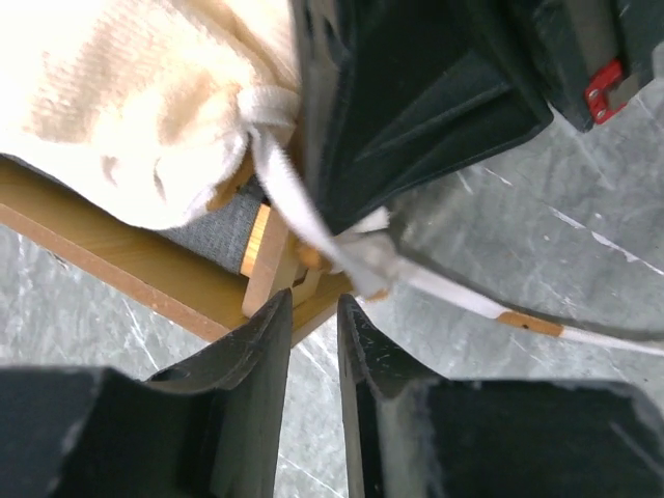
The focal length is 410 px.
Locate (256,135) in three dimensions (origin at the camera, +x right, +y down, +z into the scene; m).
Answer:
(-0.022, -0.035, 0.122)

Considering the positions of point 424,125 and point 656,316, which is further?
point 656,316

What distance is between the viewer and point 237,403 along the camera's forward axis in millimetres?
76

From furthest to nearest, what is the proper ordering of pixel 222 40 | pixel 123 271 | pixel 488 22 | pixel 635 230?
pixel 635 230 > pixel 123 271 > pixel 222 40 > pixel 488 22

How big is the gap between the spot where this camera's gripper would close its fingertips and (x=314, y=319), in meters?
0.025

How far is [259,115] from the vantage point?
0.378 feet

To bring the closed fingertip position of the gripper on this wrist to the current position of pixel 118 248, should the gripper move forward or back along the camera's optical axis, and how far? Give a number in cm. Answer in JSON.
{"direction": "forward", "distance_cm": 2.2}

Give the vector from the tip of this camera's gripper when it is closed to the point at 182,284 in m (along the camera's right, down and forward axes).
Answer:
(-0.054, -0.004, 0.013)

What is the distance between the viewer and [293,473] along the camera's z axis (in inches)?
10.80

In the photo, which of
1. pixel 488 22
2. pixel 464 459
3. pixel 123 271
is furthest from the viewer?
pixel 123 271

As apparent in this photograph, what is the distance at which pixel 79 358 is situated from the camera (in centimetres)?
33.6

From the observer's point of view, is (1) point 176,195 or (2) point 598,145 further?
(2) point 598,145

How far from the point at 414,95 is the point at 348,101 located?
2.2 centimetres

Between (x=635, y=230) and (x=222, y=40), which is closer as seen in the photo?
(x=222, y=40)

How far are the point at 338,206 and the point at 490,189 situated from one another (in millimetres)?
110

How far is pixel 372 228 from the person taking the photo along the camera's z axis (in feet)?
0.513

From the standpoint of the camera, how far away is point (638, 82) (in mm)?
91

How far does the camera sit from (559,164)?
0.645ft

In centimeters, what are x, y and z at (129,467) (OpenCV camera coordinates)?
(-2.1, 2.3, 4.3)

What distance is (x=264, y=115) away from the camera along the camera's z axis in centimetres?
11.6

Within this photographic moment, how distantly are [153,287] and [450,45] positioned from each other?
13.1cm

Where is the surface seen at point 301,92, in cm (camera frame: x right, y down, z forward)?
(-0.9, -4.6, 11.8)

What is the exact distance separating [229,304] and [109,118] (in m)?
0.078

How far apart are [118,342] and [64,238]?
178 millimetres

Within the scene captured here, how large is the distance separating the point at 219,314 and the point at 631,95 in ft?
0.462

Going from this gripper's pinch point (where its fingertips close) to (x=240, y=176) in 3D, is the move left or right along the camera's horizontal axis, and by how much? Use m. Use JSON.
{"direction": "left", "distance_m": 0.023}

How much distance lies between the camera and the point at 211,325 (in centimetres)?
15.1
